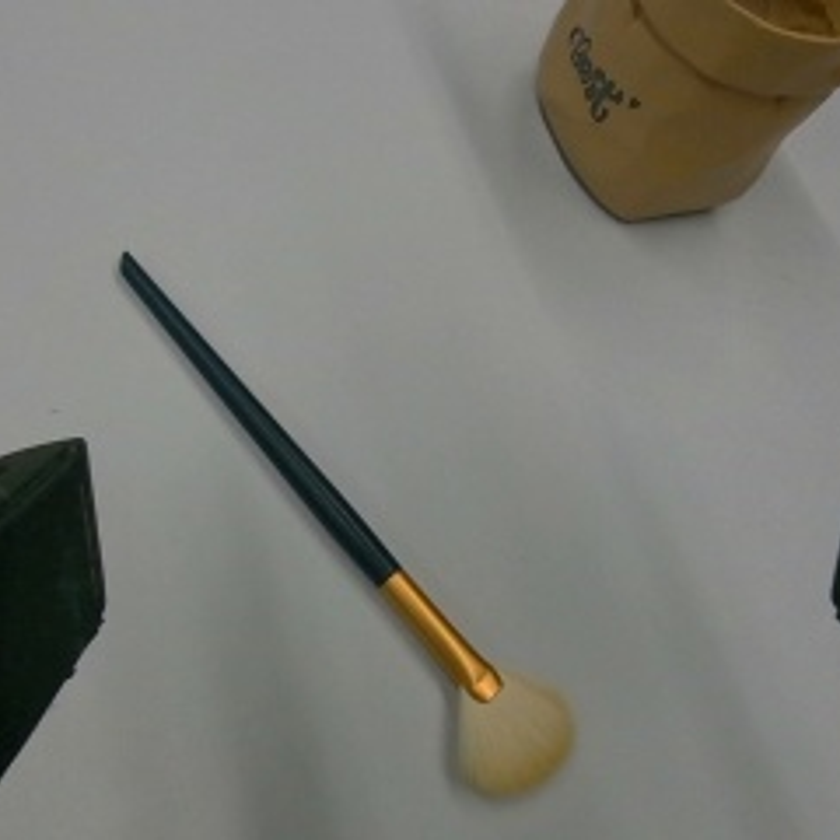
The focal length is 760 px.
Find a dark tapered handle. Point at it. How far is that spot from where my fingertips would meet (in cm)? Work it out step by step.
Where the fingertips would meet: at (461, 463), depth ~ 11.2 cm
Dark tapered handle: at (348, 530), depth ~ 18.0 cm
Forward = object depth - fingertip depth = 18.0 - 11.2 = 6.8 cm
Right of the fingertips ~ -2.1 cm
Down from the fingertips ~ 2.0 cm
Distance = sqrt(forward**2 + right**2 + down**2) = sqrt(6.8**2 + (-2.1)**2 + 2.0**2) = 7.4 cm
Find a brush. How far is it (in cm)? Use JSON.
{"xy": [512, 708], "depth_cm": 17.3}
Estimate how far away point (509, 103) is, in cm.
26.4
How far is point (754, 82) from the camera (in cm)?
20.1
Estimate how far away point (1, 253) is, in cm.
19.5
